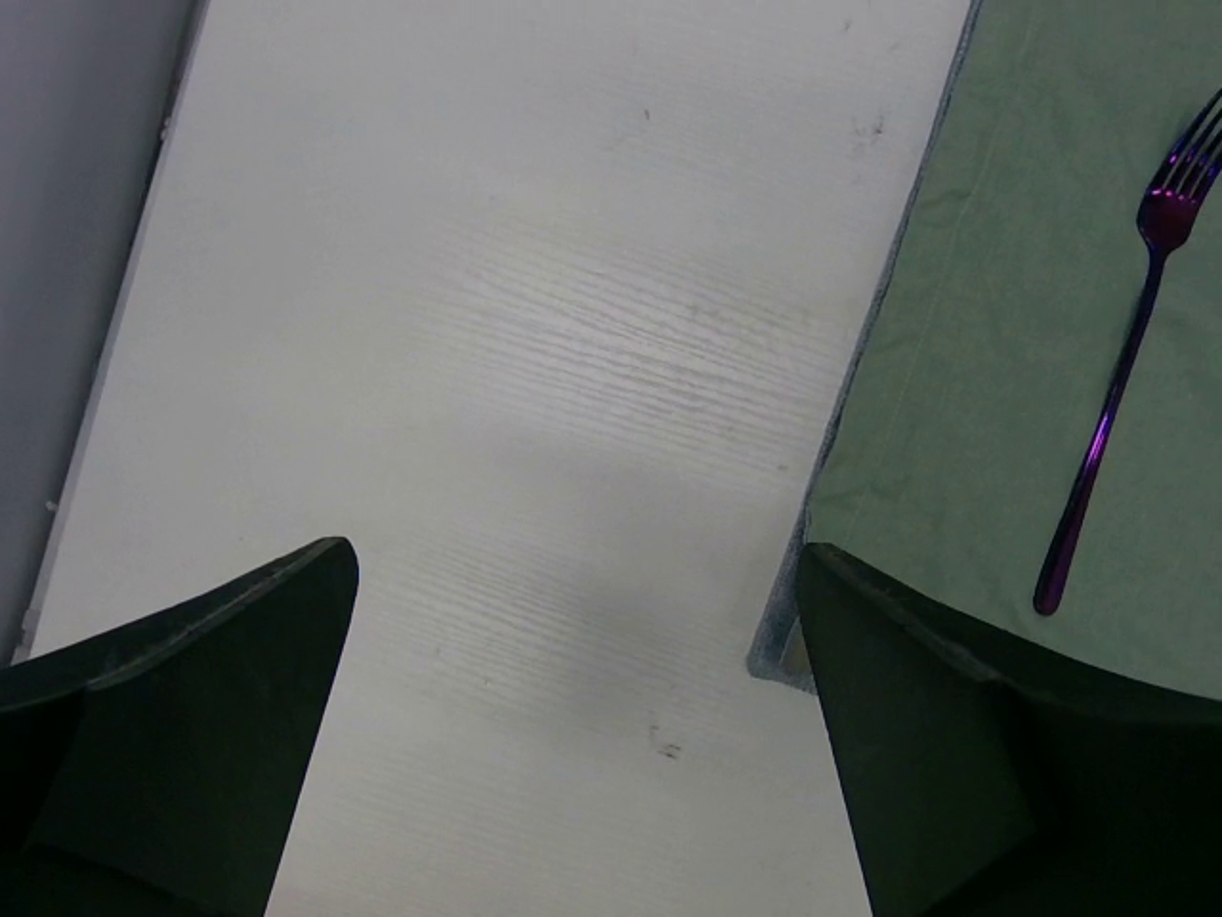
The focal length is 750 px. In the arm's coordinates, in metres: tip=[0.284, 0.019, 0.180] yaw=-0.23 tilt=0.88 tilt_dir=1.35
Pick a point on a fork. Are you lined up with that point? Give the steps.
Fork: at (1173, 199)
Spot straight below the gripper: (597, 510)
Offset right in the image: about 0.229 m
Offset up in the image: about 0.126 m
Image right, in the arm's axes = (cos(yaw), sin(yaw)) = (cos(-0.23), sin(-0.23)) = (0.974, -0.228)
Image up, in the arm's axes = (-sin(yaw), cos(yaw)) = (0.228, 0.974)
Move = offset right * image right + offset up * image up = 0.229 * (0.974, -0.228) + 0.126 * (0.228, 0.974) = (0.252, 0.071) m
Target = tip + move = (0.284, 0.019) + (0.252, 0.071) = (0.536, 0.090) m
Distance to move = sqrt(0.252^2 + 0.071^2) = 0.262 m
Lined up (within 0.02 m)? 0.262 >= 0.02, so no
